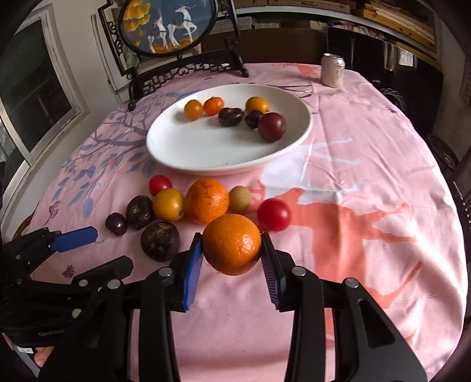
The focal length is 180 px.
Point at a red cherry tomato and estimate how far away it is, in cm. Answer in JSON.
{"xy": [273, 214], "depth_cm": 15.4}
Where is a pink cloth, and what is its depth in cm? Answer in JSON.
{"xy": [365, 191], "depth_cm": 17.2}
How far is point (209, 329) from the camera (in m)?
0.119
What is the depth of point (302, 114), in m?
0.242
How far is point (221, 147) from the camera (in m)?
0.249
